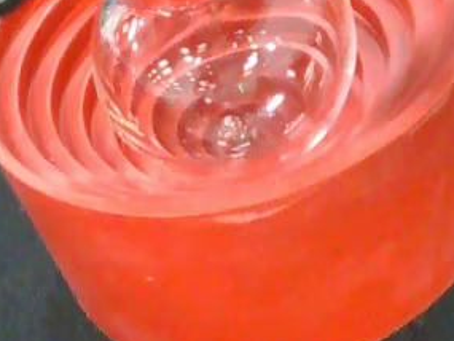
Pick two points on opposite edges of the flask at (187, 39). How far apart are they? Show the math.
Actual size ≈ 4.6 cm
Edges: (97, 39), (356, 39)
Size in pixels = 356 − 97 = 259 px
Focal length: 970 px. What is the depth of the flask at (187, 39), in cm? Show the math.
Depth = focal length × actual size / size in pixels = 970 × 4.6 / 259 = 17.2 cm
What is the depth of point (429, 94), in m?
0.152
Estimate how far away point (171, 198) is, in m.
0.155
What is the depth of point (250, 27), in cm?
16.6
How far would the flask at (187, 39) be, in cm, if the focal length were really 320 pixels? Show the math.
Depth = focal length × actual size / size in pixels = 320 × 4.6 / 259 = 5.7 cm
